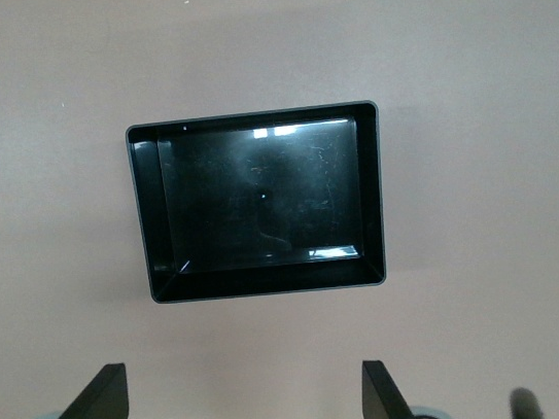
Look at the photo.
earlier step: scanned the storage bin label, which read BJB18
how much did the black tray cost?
i can't tell the price of the tray from a photo.
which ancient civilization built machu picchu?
the inca
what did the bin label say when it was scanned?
it read BJB18
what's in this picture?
an empty, shiny black rectangular tray sits on a plain pale beige surface, with dark gripper tips poking in at the bottom edge.
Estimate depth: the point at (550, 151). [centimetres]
approx. 59.8cm
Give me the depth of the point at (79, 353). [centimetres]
approx. 66.2cm
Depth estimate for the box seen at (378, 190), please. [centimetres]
approx. 53.5cm
